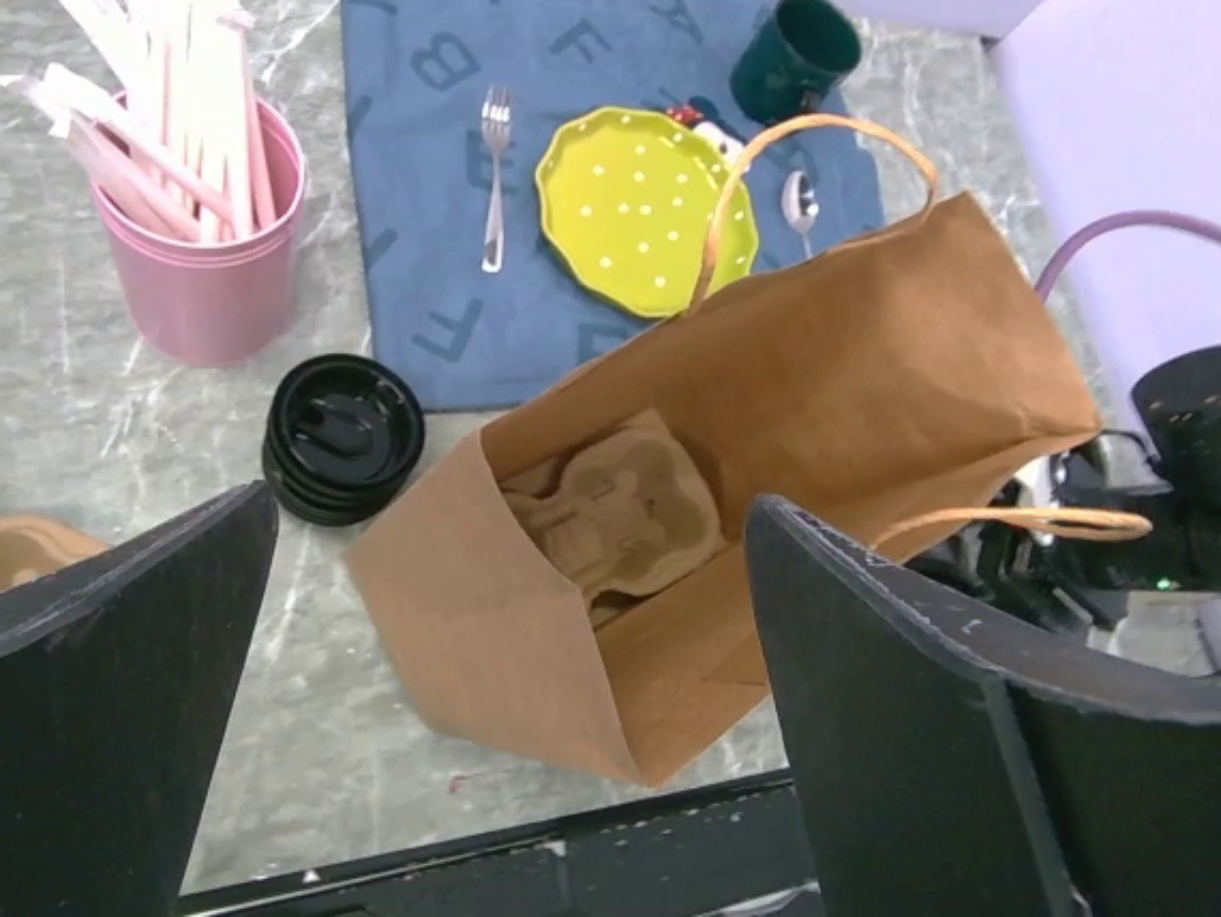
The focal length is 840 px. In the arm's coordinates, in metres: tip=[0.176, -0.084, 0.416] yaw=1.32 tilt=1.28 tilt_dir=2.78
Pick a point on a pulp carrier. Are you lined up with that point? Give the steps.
Pulp carrier: at (609, 510)
Where the gripper would land if lowered straight down: (301, 667)
Gap right in the picture ≈ 0.179 m
Gap up in the picture ≈ 0.100 m
Picture right, in the arm's axes = (cos(yaw), sin(yaw)) = (cos(1.32), sin(1.32)) = (0.248, 0.969)
Picture up, in the arm's axes = (-sin(yaw), cos(yaw)) = (-0.969, 0.248)
Move = gap right × picture right + gap up × picture up = 0.179 × (0.248, 0.969) + 0.100 × (-0.969, 0.248) = (-0.053, 0.198) m
New position = tip + move = (0.176, -0.084) + (-0.053, 0.198) = (0.123, 0.114) m
Length of the move = √((-0.053)² + 0.198²) = 0.205 m
Lined up (within 0.02 m)? 0.205 ≥ 0.02, so no
